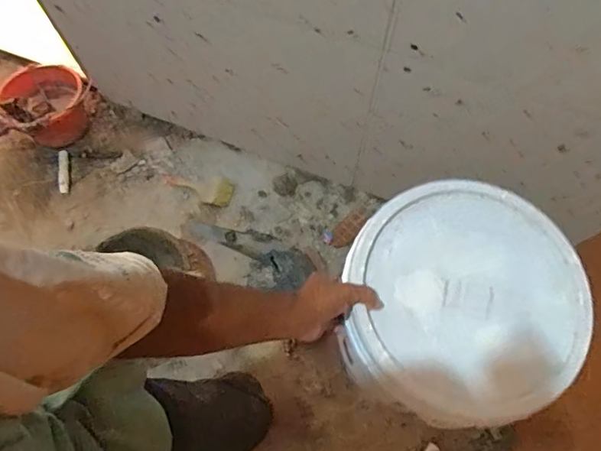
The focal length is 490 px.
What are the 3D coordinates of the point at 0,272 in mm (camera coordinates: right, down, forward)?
(-162, 25, 262)

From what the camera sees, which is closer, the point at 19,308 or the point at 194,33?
the point at 19,308

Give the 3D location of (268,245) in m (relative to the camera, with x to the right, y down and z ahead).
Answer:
(-0.094, 0.058, 1.401)

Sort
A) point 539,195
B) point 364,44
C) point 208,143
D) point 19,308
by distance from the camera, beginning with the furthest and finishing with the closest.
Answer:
point 208,143, point 539,195, point 364,44, point 19,308

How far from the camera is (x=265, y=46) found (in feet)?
3.536

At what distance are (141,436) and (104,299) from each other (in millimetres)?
304

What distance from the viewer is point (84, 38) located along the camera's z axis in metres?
1.350

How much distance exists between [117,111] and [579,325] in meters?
1.503

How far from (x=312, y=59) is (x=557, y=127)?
0.505m

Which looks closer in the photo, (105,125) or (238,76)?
(238,76)

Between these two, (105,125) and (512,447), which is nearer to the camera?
(512,447)

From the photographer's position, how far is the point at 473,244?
655 mm

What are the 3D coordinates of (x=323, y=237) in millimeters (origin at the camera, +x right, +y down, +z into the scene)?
(68, 36, 1462)

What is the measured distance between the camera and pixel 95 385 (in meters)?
0.536

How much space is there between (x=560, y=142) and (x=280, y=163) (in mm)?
814

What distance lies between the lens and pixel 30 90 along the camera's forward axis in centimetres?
157.5

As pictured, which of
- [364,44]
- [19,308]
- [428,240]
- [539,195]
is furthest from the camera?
[539,195]

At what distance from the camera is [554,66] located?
30.77 inches

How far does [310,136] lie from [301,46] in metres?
0.346

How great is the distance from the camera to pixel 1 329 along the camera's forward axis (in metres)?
0.268

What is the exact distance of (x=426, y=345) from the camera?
23.61 inches

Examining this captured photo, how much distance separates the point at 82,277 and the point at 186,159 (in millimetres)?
1287

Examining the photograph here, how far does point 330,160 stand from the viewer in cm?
138.9
